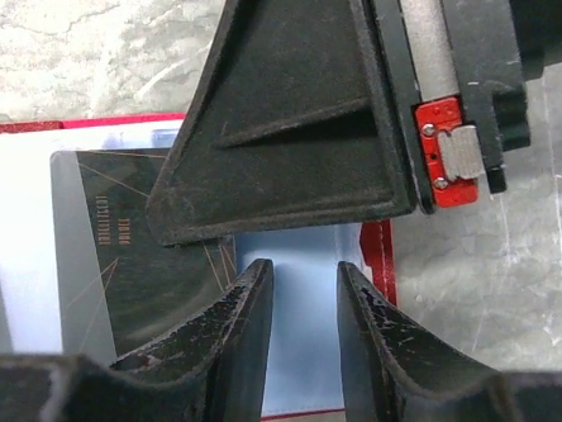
Compute the depth of point (x=105, y=13) in camera coordinates. Measure in centimeters. 15.7 centimeters
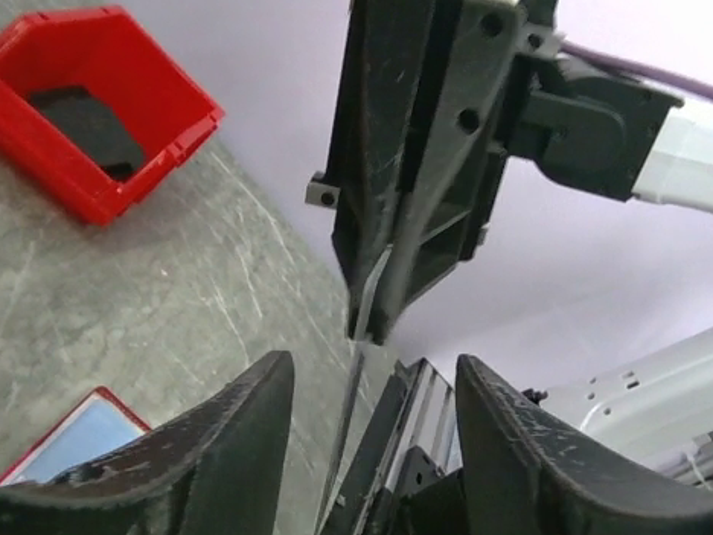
Compute the depth of point (x=322, y=448) in camera coordinates. Measure in centimeters. 46.6 centimeters
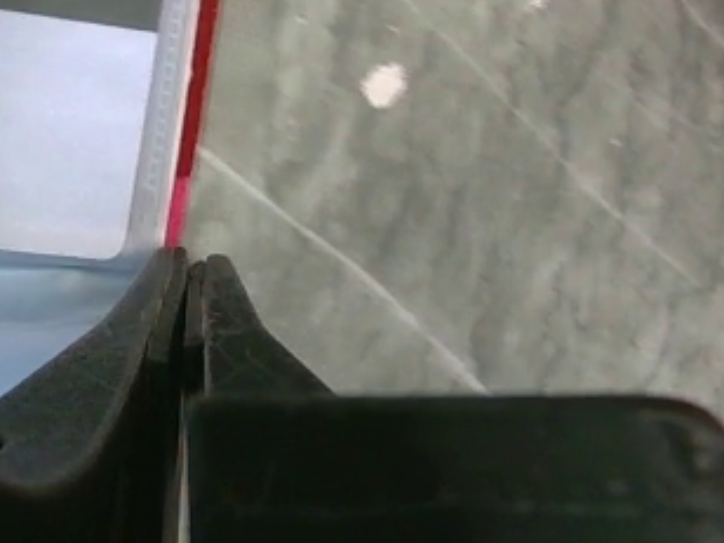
Compute the depth of point (x=186, y=170) in camera coordinates. Measure in centimeters. 14.4 centimeters
